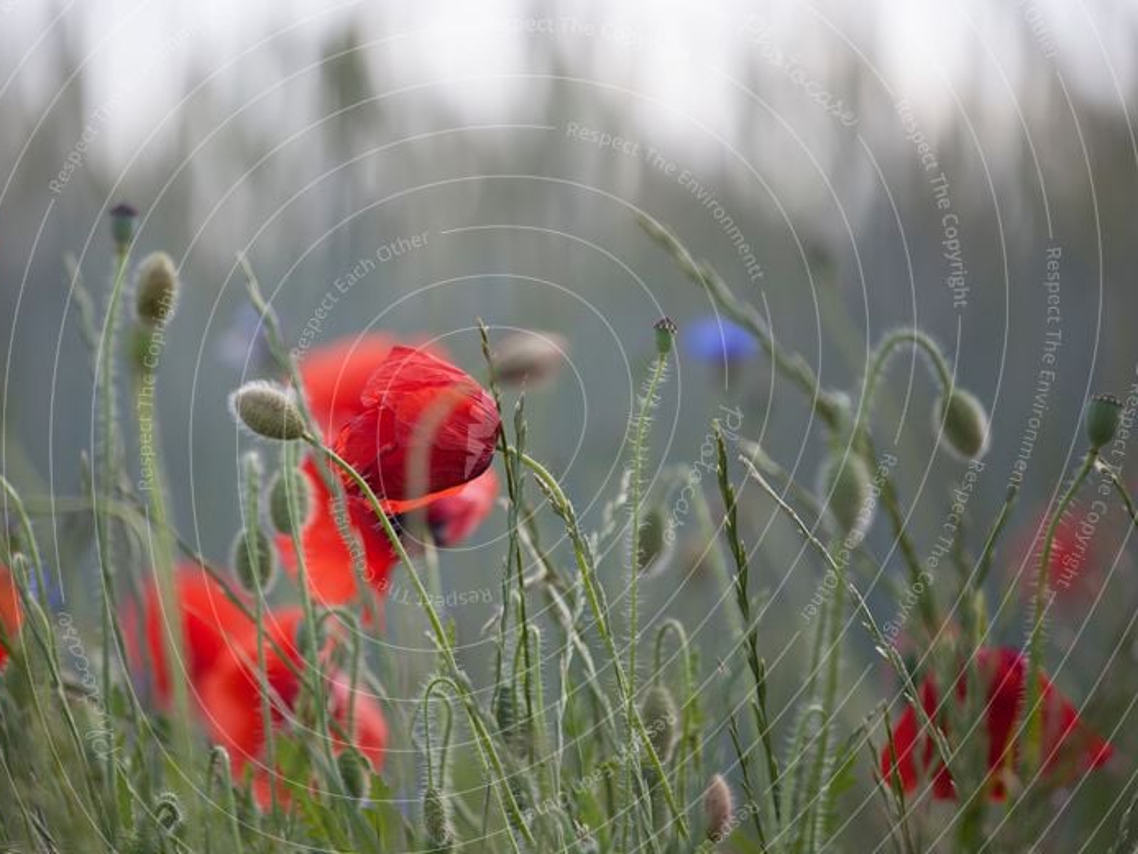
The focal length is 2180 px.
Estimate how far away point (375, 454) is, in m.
0.549
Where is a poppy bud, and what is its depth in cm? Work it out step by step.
Pixel: (848, 493)
Opposite edges: (839, 459), (856, 534)
Span in pixels = sqrt((856 - 839)**2 + (534 - 459)**2) = 77 px
Physical span ~ 2.1 cm
Distance = focal length * physical span / span in pixels = 2180 * 2.1 / 77 = 59.5 cm
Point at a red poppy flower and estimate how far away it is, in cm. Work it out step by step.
Pixel: (997, 730)
Opposite edges: (894, 739), (1109, 744)
Span in pixels = sqrt((1109 - 894)**2 + (744 - 739)**2) = 215 px
Physical span ~ 5.9 cm
Distance = focal length * physical span / span in pixels = 2180 * 5.9 / 215 = 59.8 cm
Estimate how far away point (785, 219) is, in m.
0.616
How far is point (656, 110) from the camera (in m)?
0.608
